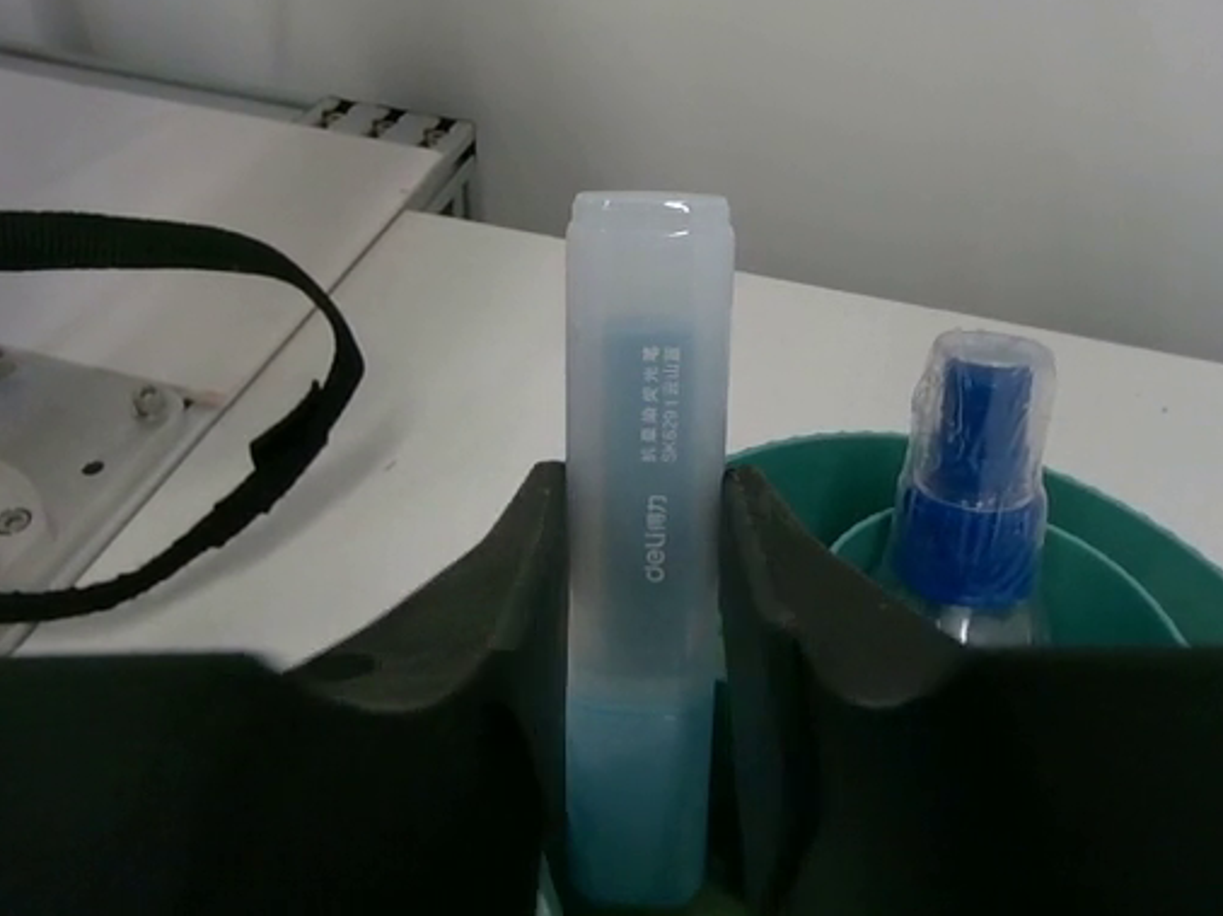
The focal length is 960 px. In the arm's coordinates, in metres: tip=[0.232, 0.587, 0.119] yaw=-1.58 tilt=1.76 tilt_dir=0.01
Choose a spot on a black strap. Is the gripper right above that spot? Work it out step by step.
Black strap: at (279, 467)
Where the gripper would land: (649, 497)
Offset right in the picture ≈ -0.101 m
Offset up in the picture ≈ 0.092 m
Picture right, in the arm's axes = (cos(yaw), sin(yaw)) = (cos(-1.58), sin(-1.58)) = (-0.009, -1.000)
Picture up, in the arm's axes = (-sin(yaw), cos(yaw)) = (1.000, -0.009)
Move = offset right × picture right + offset up × picture up = -0.101 × (-0.009, -1.000) + 0.092 × (1.000, -0.009) = (0.093, 0.100) m
Goal = tip + move = (0.232, 0.587) + (0.093, 0.100) = (0.325, 0.687) m
Length of the move = √(0.093² + 0.100²) = 0.137 m
Lined up (within 0.02 m)? 0.137 ≥ 0.02, so no
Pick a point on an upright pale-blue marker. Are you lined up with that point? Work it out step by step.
Upright pale-blue marker: at (646, 397)
Where the gripper would land: (649, 497)
Offset right in the picture ≈ -0.003 m
Offset up in the picture ≈ -0.004 m
Picture right, in the arm's axes = (cos(yaw), sin(yaw)) = (cos(-1.58), sin(-1.58)) = (-0.009, -1.000)
Picture up, in the arm's axes = (-sin(yaw), cos(yaw)) = (1.000, -0.009)
Move = offset right × picture right + offset up × picture up = -0.003 × (-0.009, -1.000) + (-0.004) × (1.000, -0.009) = (-0.004, 0.003) m
Goal = tip + move = (0.232, 0.587) + (-0.004, 0.003) = (0.228, 0.590) m
Length of the move = √((-0.004)² + 0.003²) = 0.005 m
Lined up (within 0.02 m)? 0.005 < 0.02, so yes
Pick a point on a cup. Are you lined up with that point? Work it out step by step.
Cup: at (1134, 561)
Where the gripper would land: (649, 497)
Offset right in the picture ≈ 0.111 m
Offset up in the picture ≈ 0.033 m (measured parallel to the ground, though from here the point appears below the landing spot)
Picture right, in the arm's axes = (cos(yaw), sin(yaw)) = (cos(-1.58), sin(-1.58)) = (-0.009, -1.000)
Picture up, in the arm's axes = (-sin(yaw), cos(yaw)) = (1.000, -0.009)
Move = offset right × picture right + offset up × picture up = 0.111 × (-0.009, -1.000) + 0.033 × (1.000, -0.009) = (0.032, -0.111) m
Goal = tip + move = (0.232, 0.587) + (0.032, -0.111) = (0.264, 0.476) m
Length of the move = √(0.032² + (-0.111)²) = 0.116 m
Lined up (within 0.02 m)? 0.116 ≥ 0.02, so no
